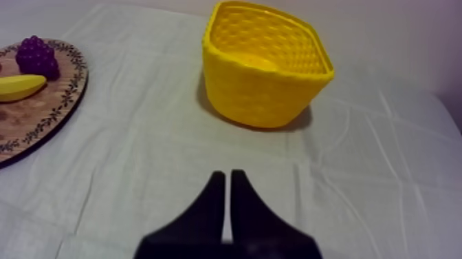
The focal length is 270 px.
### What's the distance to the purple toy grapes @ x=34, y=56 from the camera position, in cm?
Around 31.8cm.

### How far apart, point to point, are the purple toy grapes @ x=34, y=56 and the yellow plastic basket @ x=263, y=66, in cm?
Around 40.7cm.

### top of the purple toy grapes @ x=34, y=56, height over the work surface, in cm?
Around 4.8cm.

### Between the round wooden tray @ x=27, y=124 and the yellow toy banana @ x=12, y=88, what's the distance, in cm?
Around 6.9cm.

